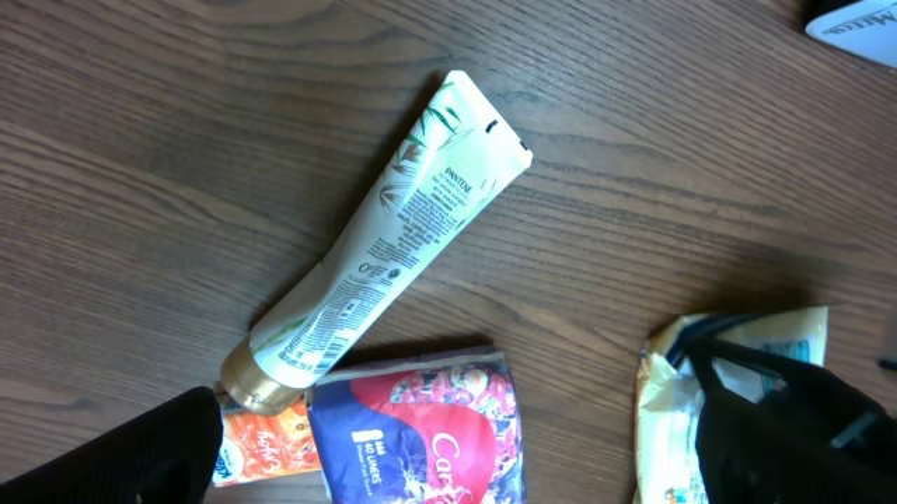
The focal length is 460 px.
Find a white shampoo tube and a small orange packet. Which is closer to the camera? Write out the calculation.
White shampoo tube: at (463, 156), depth ≈ 23.3 cm
Small orange packet: at (269, 450), depth ≈ 28.4 cm
Depths: 23.3 < 28.4
Closer: white shampoo tube
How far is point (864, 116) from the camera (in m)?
0.28
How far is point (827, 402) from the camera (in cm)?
21.7
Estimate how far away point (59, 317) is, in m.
0.27
